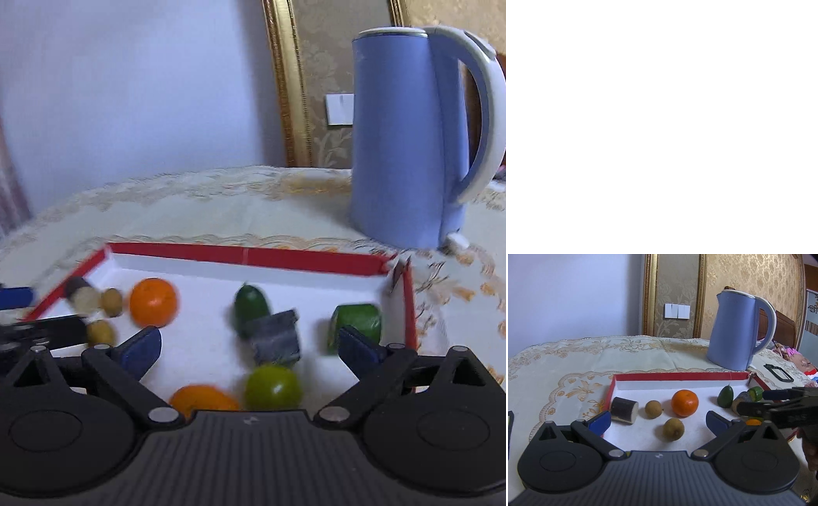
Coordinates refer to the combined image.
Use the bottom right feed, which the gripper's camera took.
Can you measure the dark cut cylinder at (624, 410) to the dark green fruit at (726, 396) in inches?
Around 6.9 inches, point to point.
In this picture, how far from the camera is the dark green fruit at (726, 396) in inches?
Depth: 9.3 inches.
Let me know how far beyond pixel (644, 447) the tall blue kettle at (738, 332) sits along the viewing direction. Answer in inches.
I'd say 6.6 inches.
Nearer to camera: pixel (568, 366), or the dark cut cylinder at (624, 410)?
The dark cut cylinder at (624, 410) is the nearer one.
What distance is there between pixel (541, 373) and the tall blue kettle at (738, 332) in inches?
Around 22.0 inches.
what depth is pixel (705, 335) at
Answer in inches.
Maybe 40.4 inches.
